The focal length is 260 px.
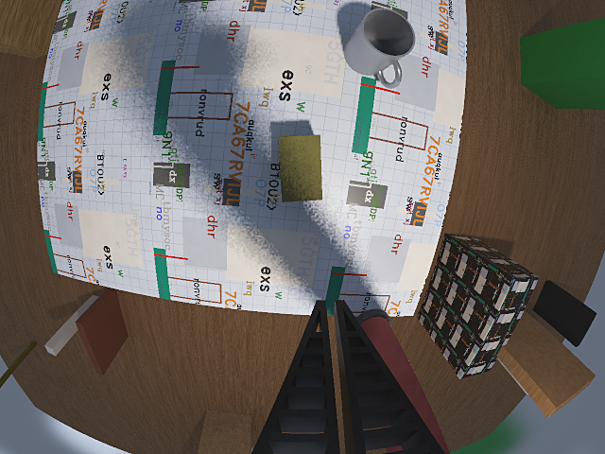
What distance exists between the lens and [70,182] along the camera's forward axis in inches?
15.47

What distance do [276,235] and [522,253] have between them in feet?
7.36

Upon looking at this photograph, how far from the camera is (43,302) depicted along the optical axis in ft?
4.77

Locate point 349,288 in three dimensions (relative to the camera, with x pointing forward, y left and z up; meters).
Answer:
(0.511, -0.095, -0.123)

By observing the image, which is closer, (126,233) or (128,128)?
(128,128)

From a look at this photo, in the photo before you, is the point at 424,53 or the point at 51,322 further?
the point at 51,322

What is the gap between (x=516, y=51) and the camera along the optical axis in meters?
1.12

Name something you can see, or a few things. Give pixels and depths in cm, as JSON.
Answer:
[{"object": "mug", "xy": [386, 39], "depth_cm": 34.1}, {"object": "block", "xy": [301, 167], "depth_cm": 36.7}]

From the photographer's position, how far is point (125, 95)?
1.176 feet

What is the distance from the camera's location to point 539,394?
27.17 inches

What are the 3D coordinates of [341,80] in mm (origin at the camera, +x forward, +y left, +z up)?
(388, -66, 246)

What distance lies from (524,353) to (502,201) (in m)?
1.04

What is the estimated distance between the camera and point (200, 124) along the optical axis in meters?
0.39

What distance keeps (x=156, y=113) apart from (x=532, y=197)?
2357 millimetres

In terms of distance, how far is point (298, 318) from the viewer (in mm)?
1605

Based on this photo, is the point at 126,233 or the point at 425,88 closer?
the point at 425,88

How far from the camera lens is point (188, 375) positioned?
173.3 centimetres

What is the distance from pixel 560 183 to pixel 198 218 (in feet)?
8.86
